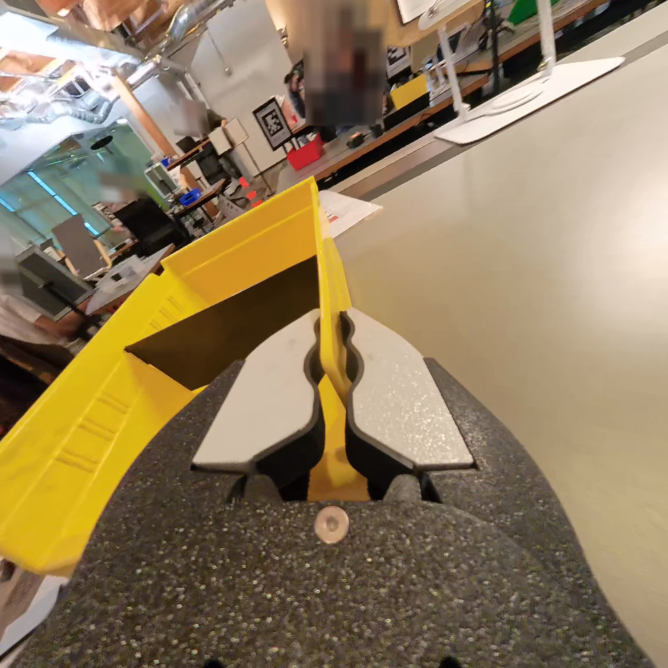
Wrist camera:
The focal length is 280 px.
Question: Measure the straight-line distance from the spot at <436, 71> to the spot at <421, 89>. Use m.
Answer: 0.103 m

Question: Does the spot at <421, 89> sit beyond the 2.4 m mark from the camera? (yes/no)
Answer: No

Question: Need the farther of the spot at <206, 453> and the spot at <551, 168> from the camera.
Answer: The spot at <551, 168>

Question: Range to the spot at <436, 71>, in m?
Answer: 1.542 m

Question: How far away does the spot at <581, 493> sit from the point where this was shot, in m?
Answer: 0.121 m

Question: What is the distance between the camera and the spot at <364, 233>, in m?
Answer: 0.389 m

Question: Estimate the camera's range to the spot at <29, 105>. Use m.
Answer: 4.476 m

